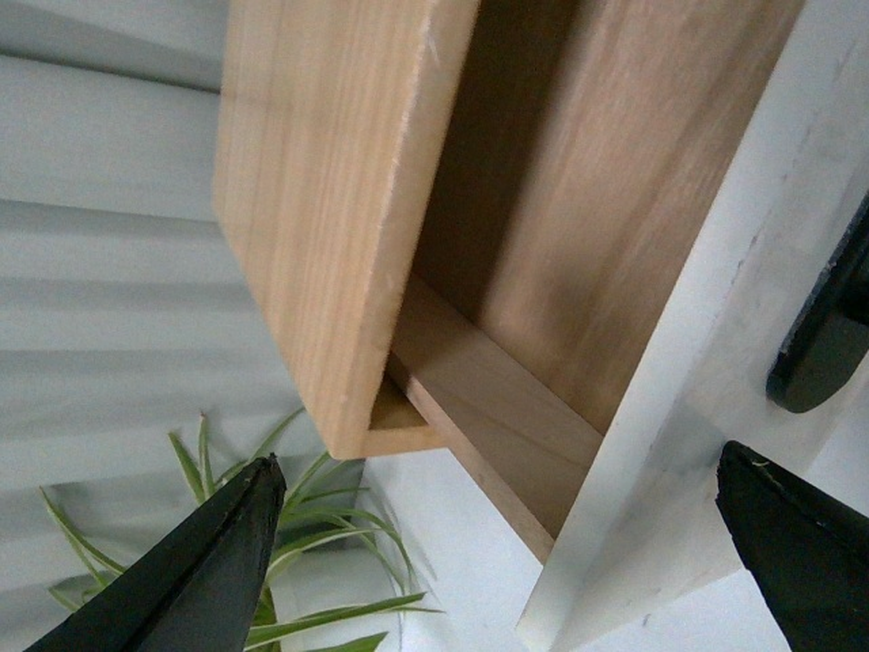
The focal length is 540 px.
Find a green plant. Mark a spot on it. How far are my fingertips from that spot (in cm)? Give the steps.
Where the fingertips would meet: pixel (482, 447), depth ≈ 10.2 cm
Green plant: pixel (312, 523), depth ≈ 57.9 cm
Forward = object depth - fingertip depth = 57.9 - 10.2 = 47.7 cm
Right of the fingertips ≈ -13.9 cm
Down from the fingertips ≈ 18.2 cm
Distance = √(forward² + right² + down²) = √(47.7² + (-13.9)² + 18.2²) = 52.9 cm
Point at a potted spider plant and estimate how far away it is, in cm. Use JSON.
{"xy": [321, 584], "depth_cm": 53.0}
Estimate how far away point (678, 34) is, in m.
0.155
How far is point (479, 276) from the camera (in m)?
0.231
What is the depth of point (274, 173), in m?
0.222
